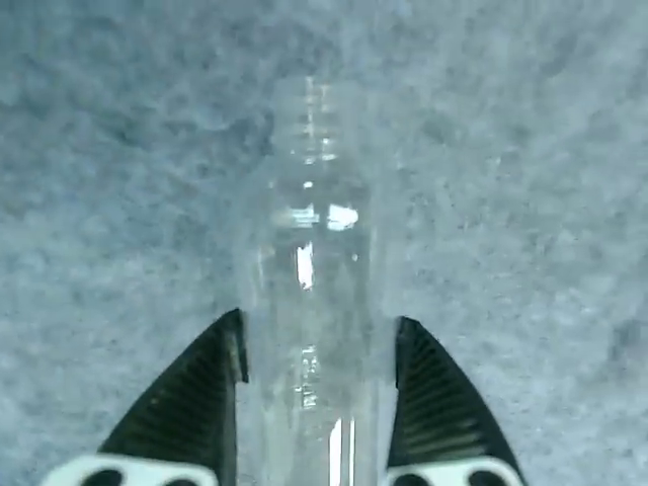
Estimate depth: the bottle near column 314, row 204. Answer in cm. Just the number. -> 11.5
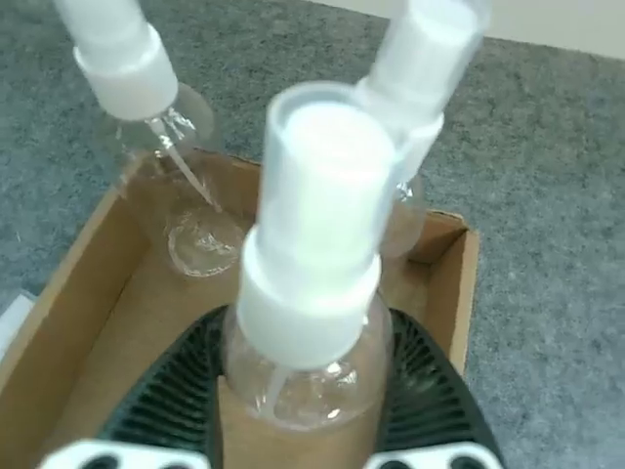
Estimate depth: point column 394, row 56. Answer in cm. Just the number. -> 9.2
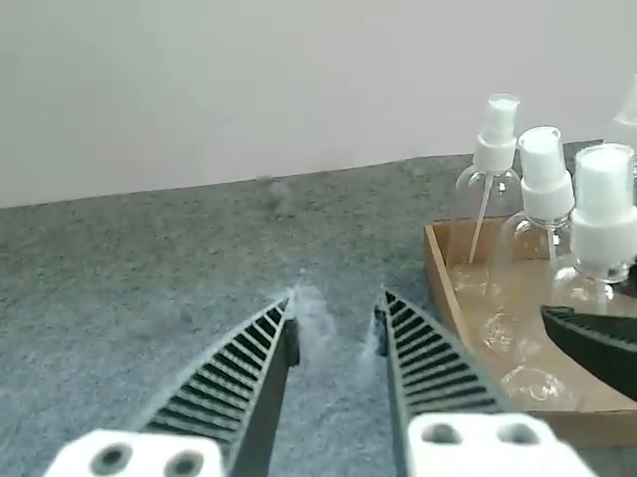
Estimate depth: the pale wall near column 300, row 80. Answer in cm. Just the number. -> 42.5
